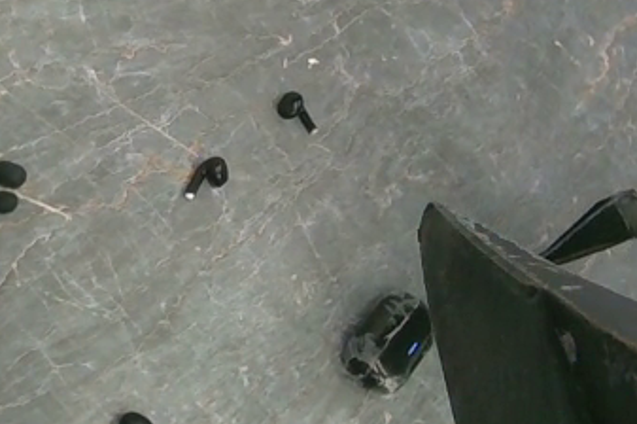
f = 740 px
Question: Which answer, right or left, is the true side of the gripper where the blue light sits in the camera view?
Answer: Right

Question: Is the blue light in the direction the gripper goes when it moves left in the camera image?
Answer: No

